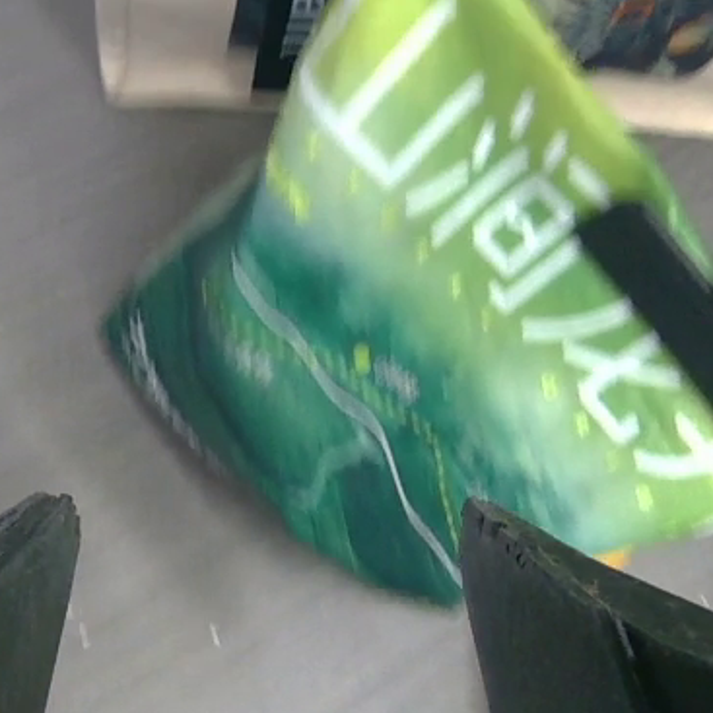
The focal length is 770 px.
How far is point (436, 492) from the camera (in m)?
0.231
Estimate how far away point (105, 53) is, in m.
0.345
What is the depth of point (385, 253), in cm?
20.7
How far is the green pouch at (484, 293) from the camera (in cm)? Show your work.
Real size ≈ 14.8 cm
Edge pixels: (238, 474), (655, 169)
Size in the image = √((655 − 238)² + (474 − 169)²) = 517 px
Depth = focal length × real size ÷ size in the image = 770 × 14.8 ÷ 517 = 22.0 cm
